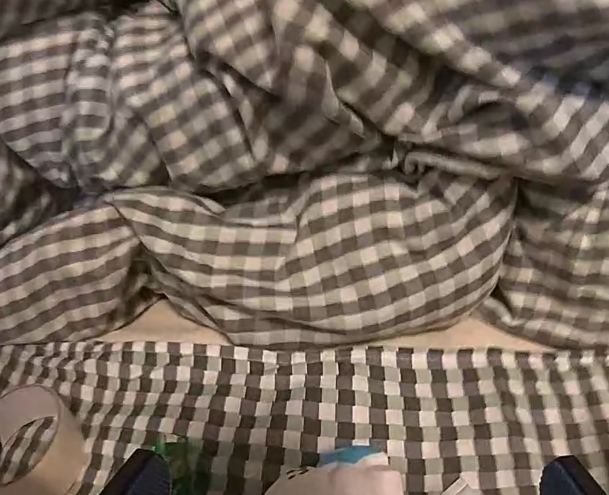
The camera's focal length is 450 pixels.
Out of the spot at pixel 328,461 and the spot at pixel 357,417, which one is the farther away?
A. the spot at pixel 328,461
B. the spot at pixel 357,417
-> B
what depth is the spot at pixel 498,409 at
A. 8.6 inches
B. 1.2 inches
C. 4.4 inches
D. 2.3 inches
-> A
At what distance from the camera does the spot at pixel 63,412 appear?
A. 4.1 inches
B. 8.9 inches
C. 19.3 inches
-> B
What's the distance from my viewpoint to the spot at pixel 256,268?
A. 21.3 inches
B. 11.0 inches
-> B
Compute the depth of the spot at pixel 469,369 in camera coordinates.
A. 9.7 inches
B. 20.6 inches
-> A
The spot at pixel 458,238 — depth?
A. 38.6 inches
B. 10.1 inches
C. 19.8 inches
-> B
